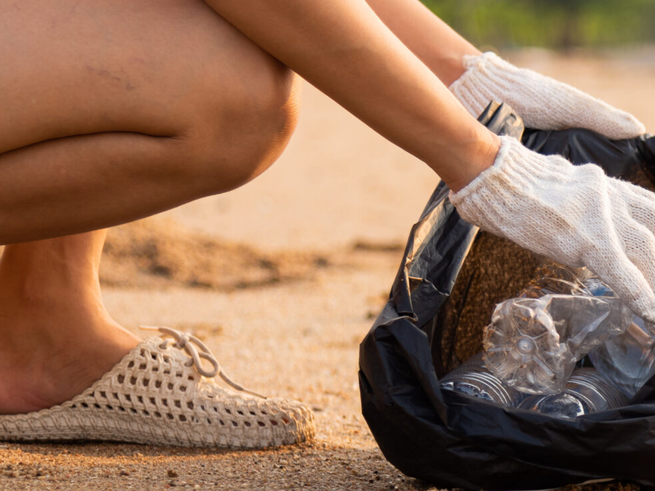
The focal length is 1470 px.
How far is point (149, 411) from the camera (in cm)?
111.6
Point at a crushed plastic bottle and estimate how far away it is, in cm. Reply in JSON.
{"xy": [551, 329], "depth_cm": 106.3}
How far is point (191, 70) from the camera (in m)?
0.918
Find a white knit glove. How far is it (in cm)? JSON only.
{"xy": [578, 221], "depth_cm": 97.7}
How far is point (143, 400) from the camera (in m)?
1.114
